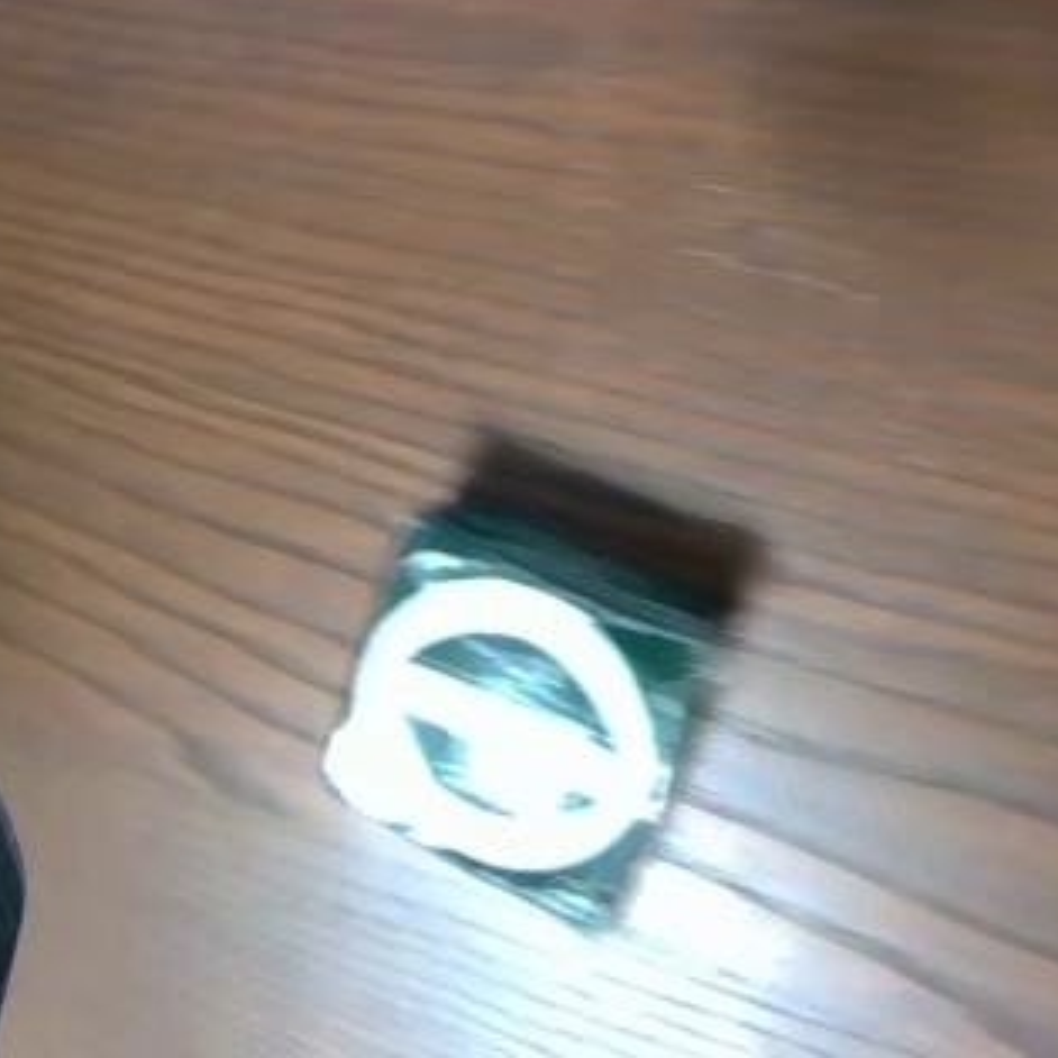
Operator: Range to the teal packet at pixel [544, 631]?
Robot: 8.0 inches
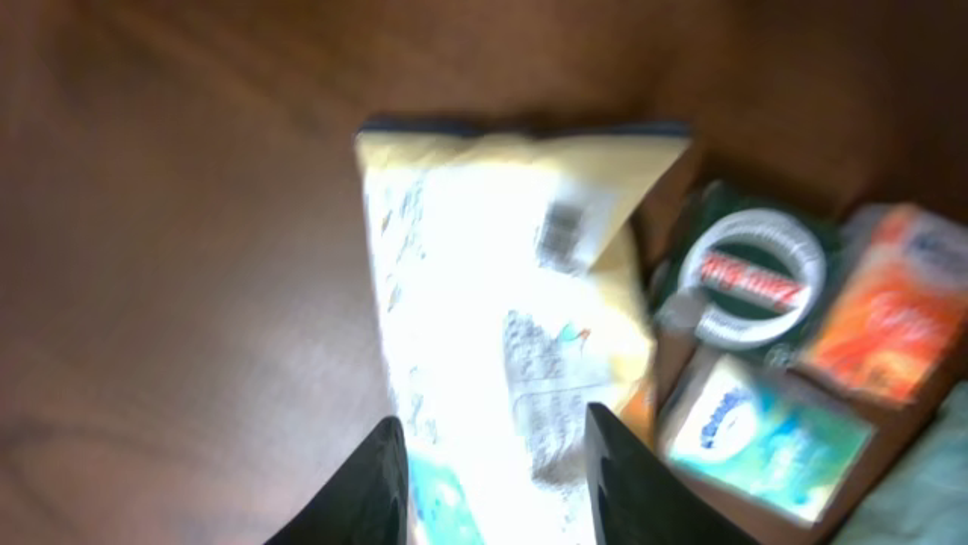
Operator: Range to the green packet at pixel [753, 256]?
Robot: 7.9 inches
